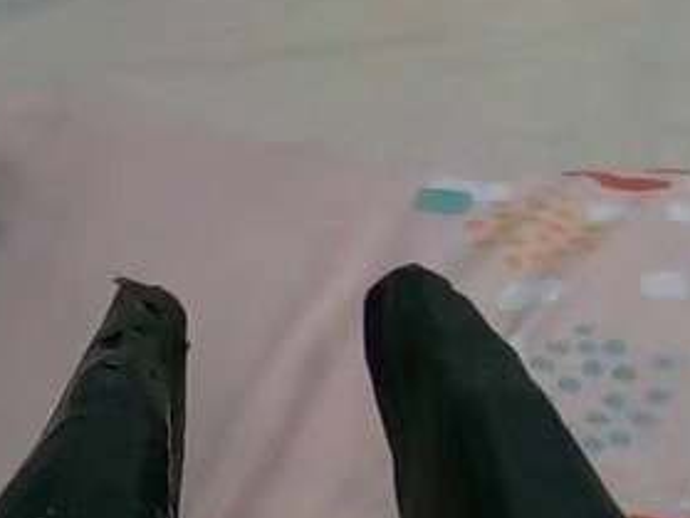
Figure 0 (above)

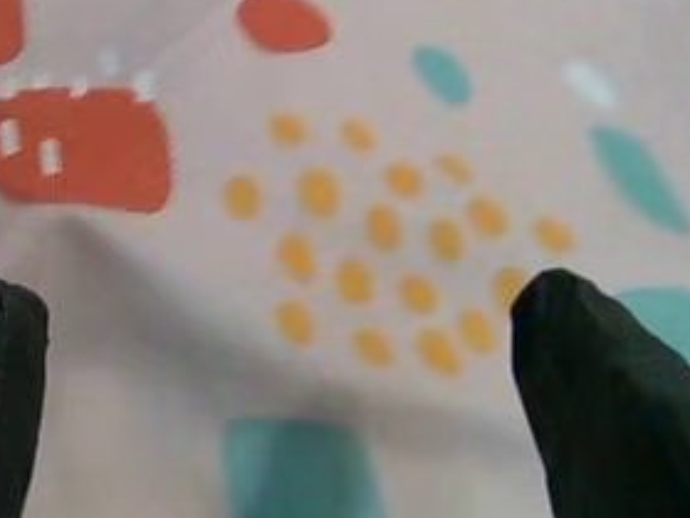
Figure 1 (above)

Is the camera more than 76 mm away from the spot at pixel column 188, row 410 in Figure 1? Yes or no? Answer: yes
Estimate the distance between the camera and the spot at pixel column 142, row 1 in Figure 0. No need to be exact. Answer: It's about 885 mm away.
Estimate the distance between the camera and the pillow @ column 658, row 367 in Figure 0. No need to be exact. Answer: Roughly 375 mm from the viewpoint.
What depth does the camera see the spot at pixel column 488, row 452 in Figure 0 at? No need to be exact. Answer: I'd estimate 77 mm.
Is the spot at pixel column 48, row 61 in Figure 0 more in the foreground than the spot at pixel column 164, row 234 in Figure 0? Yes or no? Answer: no
